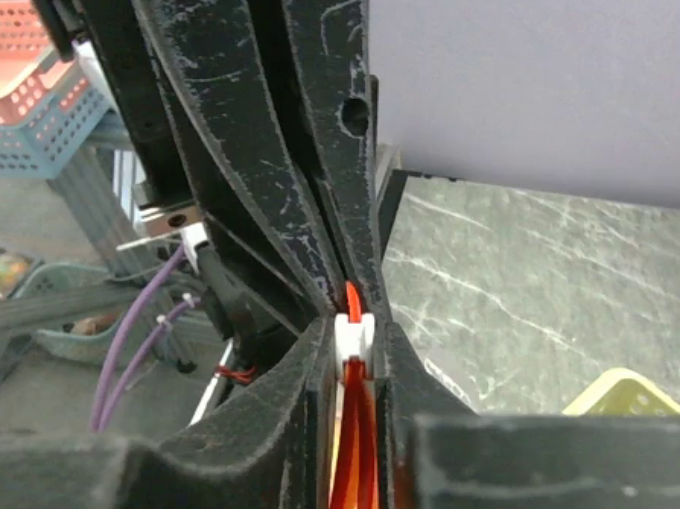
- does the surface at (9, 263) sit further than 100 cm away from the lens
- yes
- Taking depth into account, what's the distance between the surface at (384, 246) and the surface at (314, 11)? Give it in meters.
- About 0.493 m, straight-line.
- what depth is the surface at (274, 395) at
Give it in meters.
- Roughly 0.100 m from the viewpoint.
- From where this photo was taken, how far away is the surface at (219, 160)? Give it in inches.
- Somewhere near 5.5 in.
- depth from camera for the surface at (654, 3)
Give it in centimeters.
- Roughly 49.8 cm from the viewpoint.
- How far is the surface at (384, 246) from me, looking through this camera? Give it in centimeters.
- I'd estimate 62.1 cm.
